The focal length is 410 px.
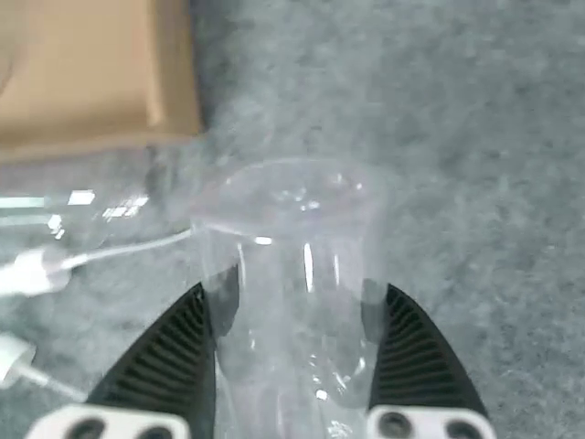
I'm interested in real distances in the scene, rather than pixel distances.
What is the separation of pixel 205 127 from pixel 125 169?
0.050 meters

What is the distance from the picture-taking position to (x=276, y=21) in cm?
21.0

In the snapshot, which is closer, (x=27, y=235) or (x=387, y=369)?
(x=387, y=369)

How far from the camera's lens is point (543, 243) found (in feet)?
0.717

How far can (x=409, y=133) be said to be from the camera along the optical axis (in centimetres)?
21.4

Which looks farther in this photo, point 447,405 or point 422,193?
point 422,193

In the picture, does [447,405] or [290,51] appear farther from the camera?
[290,51]

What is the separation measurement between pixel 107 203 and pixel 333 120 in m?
0.131

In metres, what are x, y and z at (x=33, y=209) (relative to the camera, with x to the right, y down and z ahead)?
(-0.149, -0.006, 0.230)

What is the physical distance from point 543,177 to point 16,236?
0.287 metres

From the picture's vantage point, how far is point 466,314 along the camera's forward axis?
8.87 inches

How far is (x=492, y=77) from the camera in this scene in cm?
20.8

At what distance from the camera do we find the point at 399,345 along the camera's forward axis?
10.3cm

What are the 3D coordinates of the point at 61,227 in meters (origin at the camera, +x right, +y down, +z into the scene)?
(-0.133, 0.004, 0.231)

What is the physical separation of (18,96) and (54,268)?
3.66 inches

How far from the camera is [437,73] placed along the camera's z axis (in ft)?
0.687

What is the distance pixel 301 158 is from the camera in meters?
0.219

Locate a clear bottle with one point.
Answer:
[292,219]
